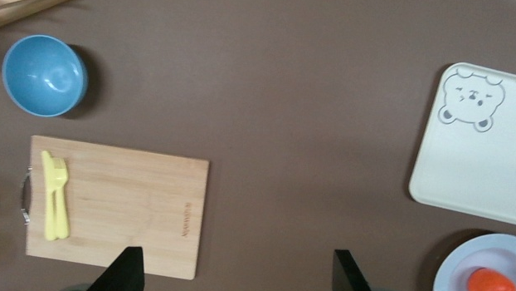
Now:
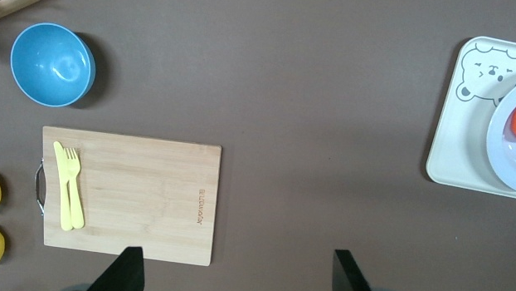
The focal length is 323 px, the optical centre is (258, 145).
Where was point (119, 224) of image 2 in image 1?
[104, 235]
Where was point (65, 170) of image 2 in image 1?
[52, 180]
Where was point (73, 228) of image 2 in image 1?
[57, 238]
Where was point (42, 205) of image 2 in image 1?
[27, 214]
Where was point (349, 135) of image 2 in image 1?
[335, 153]
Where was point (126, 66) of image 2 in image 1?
[118, 79]
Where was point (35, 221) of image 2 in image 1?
[18, 230]
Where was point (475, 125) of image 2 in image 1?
[456, 147]
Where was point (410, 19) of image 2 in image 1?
[394, 43]
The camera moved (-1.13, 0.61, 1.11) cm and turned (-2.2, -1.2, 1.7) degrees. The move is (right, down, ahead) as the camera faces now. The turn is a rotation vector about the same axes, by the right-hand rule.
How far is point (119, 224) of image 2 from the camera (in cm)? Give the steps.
In image 1: (104, 235)
Lens distortion: small
Without the rotation = (104, 235) rotated by (2.2, 1.2, -1.7) degrees = (116, 225)
Shift in x = 116 - 119 = -3 px, too small to triangulate
Depth ≈ 61.3 cm
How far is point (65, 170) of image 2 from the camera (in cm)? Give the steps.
In image 1: (52, 180)
Lens distortion: small
Without the rotation = (52, 180) rotated by (2.2, 1.2, -1.7) degrees = (63, 173)
Shift in y = 173 - 170 = 3 px, too small to triangulate
Depth ≈ 59.1 cm
